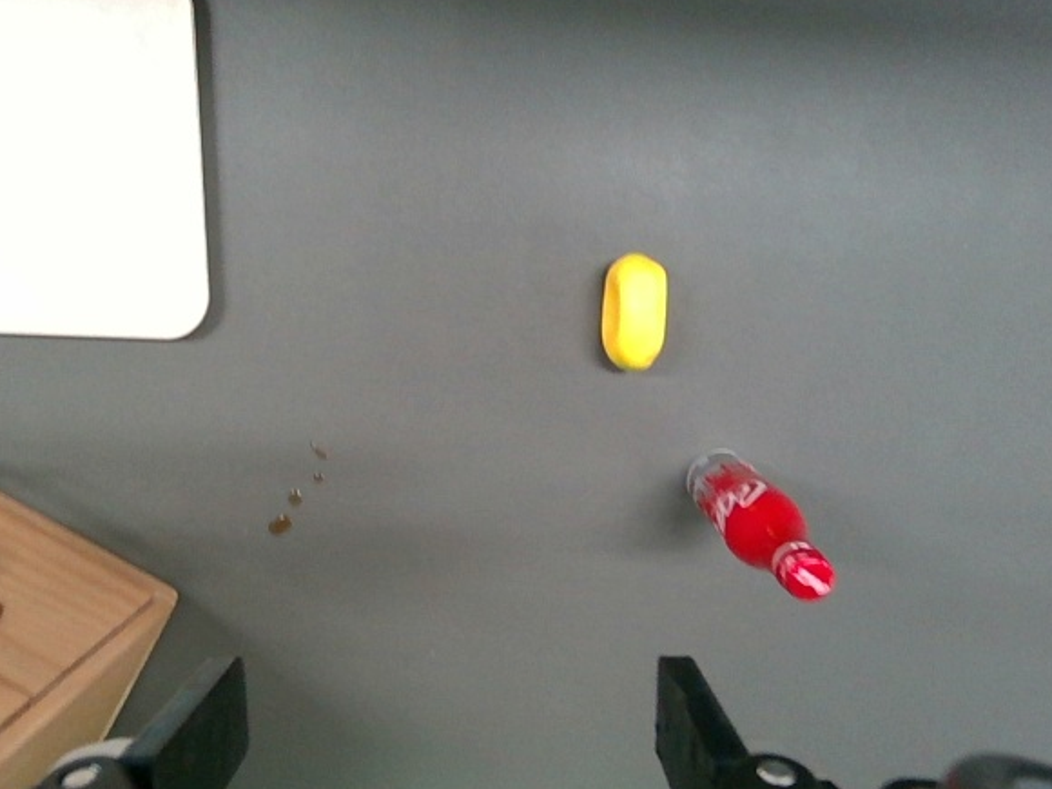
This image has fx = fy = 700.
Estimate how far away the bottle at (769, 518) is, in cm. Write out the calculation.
True span ≈ 5.0 cm
Edges: (735, 554), (790, 498)
Apparent span = √((790 - 735)² + (554 - 498)²) = 78 px
Depth = focal length · true span / apparent span = 700 · 5.0 / 78 = 44.9 cm
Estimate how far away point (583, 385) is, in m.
0.545
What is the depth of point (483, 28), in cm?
49.0
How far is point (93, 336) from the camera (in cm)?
54.5
